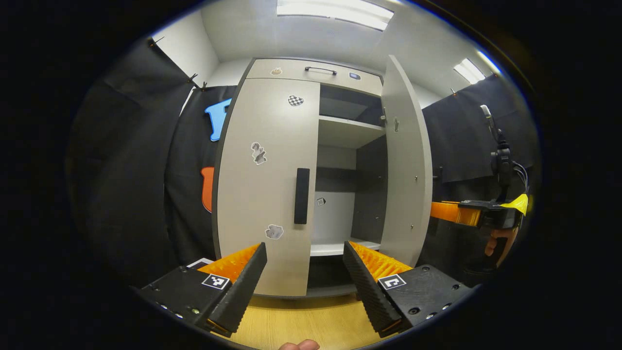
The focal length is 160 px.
<question>Depth estimate for the point at (379,78), please. Give it in centimetres.</question>
<answer>47</answer>
<question>Which lies at a shorter distance from the camera: the point at (357,204) or the point at (233,113)?</question>
<answer>point at (233,113)</answer>
<question>How far is the point at (302,214) from me, looking through this camera? Give it in centimetres.</question>
<answer>34</answer>
<question>How far back from the lens is the point at (204,147)? Give it in centimetres.</question>
<answer>74</answer>
<question>The point at (234,98) or the point at (233,268), which one's closer?</question>
<answer>point at (233,268)</answer>
<question>In the actual world, the point at (357,204) is how far from the point at (302,214)? Give it in centimetres.</question>
<answer>42</answer>
